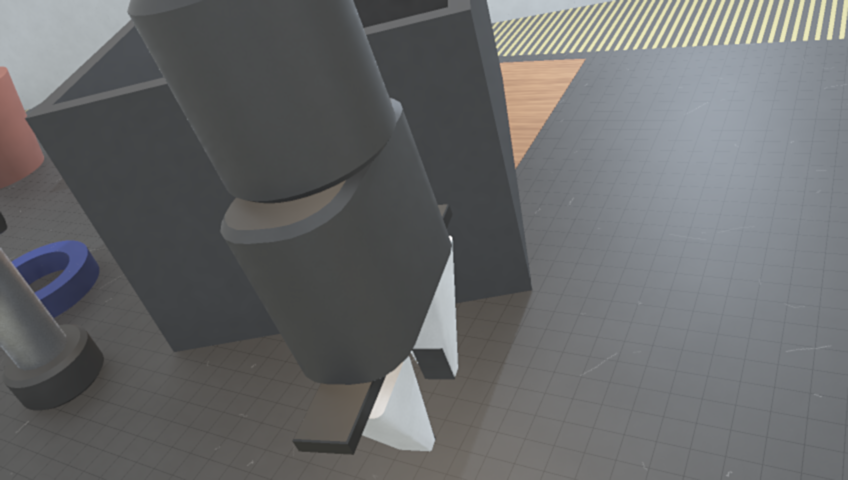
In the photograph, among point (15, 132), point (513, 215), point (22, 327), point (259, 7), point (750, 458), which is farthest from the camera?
point (15, 132)

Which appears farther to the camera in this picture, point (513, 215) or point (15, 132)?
point (15, 132)

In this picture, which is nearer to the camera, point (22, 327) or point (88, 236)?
point (22, 327)

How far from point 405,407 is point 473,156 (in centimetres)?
26.9

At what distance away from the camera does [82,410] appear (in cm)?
56.6

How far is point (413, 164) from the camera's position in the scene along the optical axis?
232mm

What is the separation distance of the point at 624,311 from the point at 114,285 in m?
0.492

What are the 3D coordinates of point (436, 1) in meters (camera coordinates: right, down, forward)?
(0.014, -0.267, 0.802)

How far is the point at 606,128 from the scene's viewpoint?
2.325ft

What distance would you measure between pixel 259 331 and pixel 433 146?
221mm

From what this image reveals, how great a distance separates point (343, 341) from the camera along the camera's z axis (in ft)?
0.679

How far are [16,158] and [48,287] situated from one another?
1.305 feet

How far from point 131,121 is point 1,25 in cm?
388.0

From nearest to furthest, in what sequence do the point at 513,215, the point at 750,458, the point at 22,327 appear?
the point at 750,458 < the point at 513,215 < the point at 22,327

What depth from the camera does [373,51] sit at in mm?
436

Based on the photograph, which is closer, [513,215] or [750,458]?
[750,458]

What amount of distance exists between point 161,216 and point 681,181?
16.48 inches

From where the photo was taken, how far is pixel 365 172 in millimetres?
202

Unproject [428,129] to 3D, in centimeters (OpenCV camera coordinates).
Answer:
(0.3, -7.2, 46.6)

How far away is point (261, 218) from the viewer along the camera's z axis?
19.4 centimetres

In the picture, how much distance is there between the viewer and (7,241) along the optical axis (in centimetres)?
85.3

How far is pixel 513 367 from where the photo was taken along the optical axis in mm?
486

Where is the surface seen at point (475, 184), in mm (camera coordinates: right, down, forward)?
(35, -38, 490)
